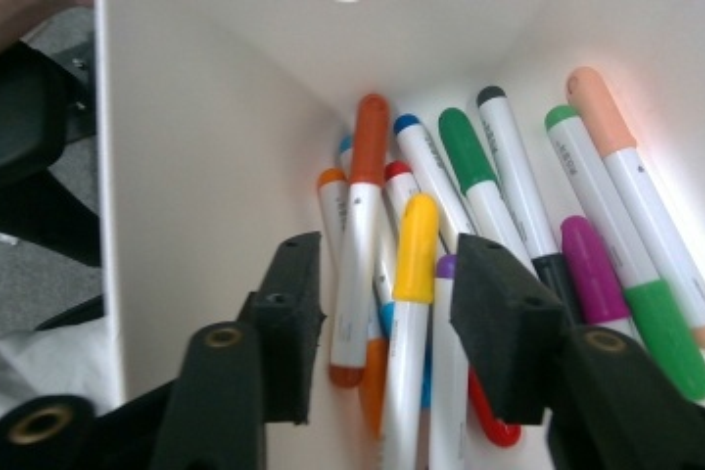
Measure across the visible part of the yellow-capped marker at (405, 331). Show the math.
Physical span ≈ 1.3 cm
Edge pixels: (392, 330), (425, 333)
Span in the image = √((425 − 392)² + (333 − 330)²) = 33 px
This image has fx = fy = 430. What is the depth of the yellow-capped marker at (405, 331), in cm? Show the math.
Depth = focal length × physical span / span in the image = 430 × 1.3 / 33 = 16.9 cm
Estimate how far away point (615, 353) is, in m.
0.062
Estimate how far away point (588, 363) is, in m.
0.061
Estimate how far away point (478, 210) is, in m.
0.194
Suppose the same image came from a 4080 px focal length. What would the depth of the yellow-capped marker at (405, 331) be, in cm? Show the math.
Depth = focal length × physical span / span in the image = 4080 × 1.3 / 33 = 160.7 cm
